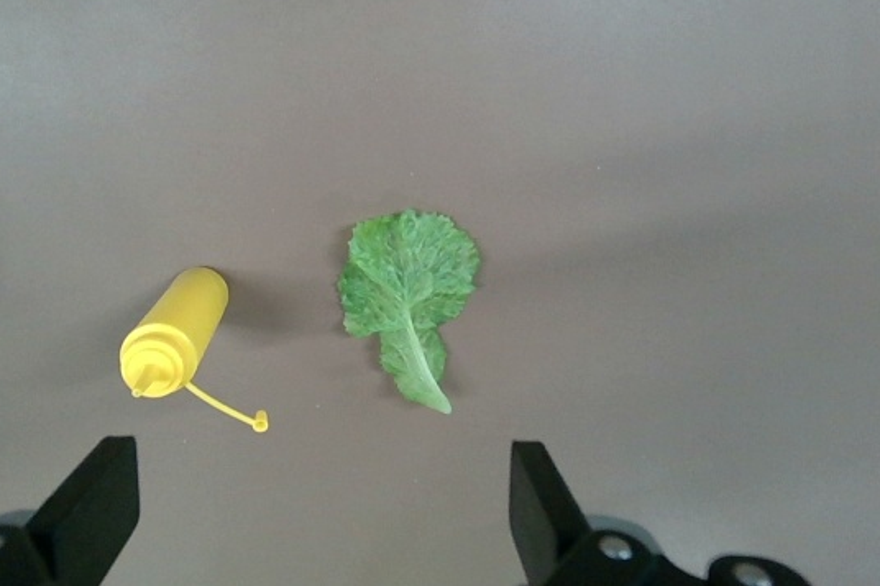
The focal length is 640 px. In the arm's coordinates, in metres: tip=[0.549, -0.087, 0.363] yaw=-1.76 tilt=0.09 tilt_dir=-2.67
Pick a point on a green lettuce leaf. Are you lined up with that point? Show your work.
Green lettuce leaf: at (406, 283)
Going straight down, the gripper lands at: (327, 213)
Gap right in the picture ≈ 0.063 m
Gap up in the picture ≈ -0.056 m
Picture right, in the arm's axes = (cos(yaw), sin(yaw)) = (cos(-1.76), sin(-1.76)) = (-0.188, -0.982)
Picture up, in the arm's axes = (-sin(yaw), cos(yaw)) = (0.982, -0.188)
Move = gap right × picture right + gap up × picture up = 0.063 × (-0.188, -0.982) + (-0.056) × (0.982, -0.188) = (-0.067, -0.051) m
Goal = tip + move = (0.549, -0.087) + (-0.067, -0.051) = (0.482, -0.138) m
Length of the move = √((-0.067)² + (-0.051)²) = 0.084 m
Lined up (within 0.02 m)? 0.084 ≥ 0.02, so no
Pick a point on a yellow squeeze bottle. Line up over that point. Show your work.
Yellow squeeze bottle: at (161, 353)
Going straight down, the gripper lands at: (327, 213)
Gap right in the picture ≈ -0.101 m
Gap up in the picture ≈ -0.057 m
Picture right, in the arm's axes = (cos(yaw), sin(yaw)) = (cos(-1.76), sin(-1.76)) = (-0.188, -0.982)
Picture up, in the arm's axes = (-sin(yaw), cos(yaw)) = (0.982, -0.188)
Move = gap right × picture right + gap up × picture up = -0.101 × (-0.188, -0.982) + (-0.057) × (0.982, -0.188) = (-0.037, 0.110) m
Goal = tip + move = (0.549, -0.087) + (-0.037, 0.110) = (0.512, 0.023) m
Length of the move = √((-0.037)² + 0.110²) = 0.116 m
Already lined up (within 0.02 m)? 0.116 ≥ 0.02, so no
